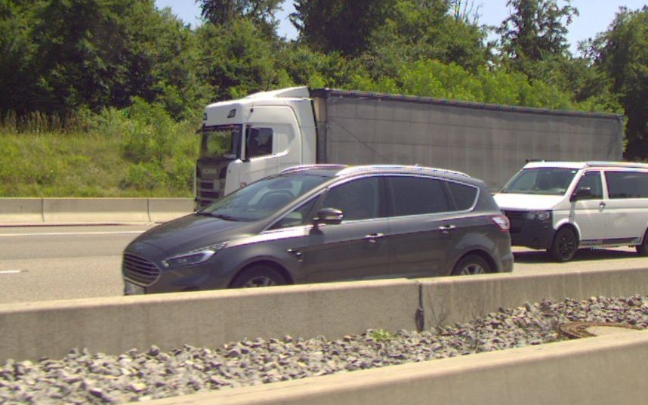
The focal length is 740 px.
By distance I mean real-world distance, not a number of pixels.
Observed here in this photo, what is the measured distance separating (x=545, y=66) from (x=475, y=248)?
69.1 meters

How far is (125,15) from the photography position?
4380 centimetres

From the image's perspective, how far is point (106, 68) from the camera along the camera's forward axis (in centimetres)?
4398

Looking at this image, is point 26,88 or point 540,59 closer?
point 26,88

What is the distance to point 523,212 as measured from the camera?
30.4 ft

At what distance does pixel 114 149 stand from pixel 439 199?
22046 millimetres

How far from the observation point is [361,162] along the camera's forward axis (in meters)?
21.4

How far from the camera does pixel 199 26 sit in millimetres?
58176

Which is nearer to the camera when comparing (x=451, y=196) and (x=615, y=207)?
(x=451, y=196)

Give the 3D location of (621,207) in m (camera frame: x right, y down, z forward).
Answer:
(6.33, 0.09, 16.56)

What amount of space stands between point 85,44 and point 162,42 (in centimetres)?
681

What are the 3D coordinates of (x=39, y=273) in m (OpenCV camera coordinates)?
(-4.09, 0.99, 10.39)

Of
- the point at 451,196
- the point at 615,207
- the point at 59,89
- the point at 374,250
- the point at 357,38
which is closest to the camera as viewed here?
the point at 374,250

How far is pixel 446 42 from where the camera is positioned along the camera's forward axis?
210 feet

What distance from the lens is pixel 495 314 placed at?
17.3 feet

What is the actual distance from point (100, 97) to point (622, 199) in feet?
112

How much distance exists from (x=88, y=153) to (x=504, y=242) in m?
23.4

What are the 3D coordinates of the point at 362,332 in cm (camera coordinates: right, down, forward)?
(23, 76, 457)

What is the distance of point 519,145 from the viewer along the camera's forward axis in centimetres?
2542

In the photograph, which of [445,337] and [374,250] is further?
[374,250]

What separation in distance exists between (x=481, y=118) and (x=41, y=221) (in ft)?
46.1

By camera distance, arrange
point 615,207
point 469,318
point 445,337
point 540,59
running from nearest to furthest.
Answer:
point 445,337
point 469,318
point 615,207
point 540,59

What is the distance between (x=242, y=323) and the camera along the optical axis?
4.40 m
